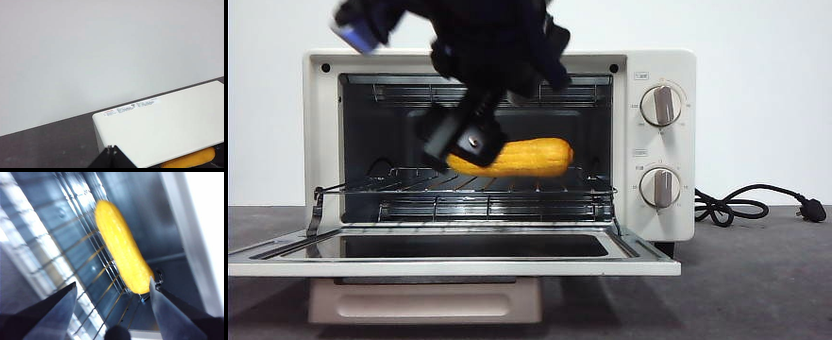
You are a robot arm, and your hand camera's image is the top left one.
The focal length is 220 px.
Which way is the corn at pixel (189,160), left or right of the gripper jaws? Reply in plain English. To line up with the corn at pixel (189,160), the gripper must shift right.
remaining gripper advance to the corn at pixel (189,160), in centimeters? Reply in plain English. Depth-wise, along the approach, the corn at pixel (189,160) lies in front of the fingers by 24.2 cm.
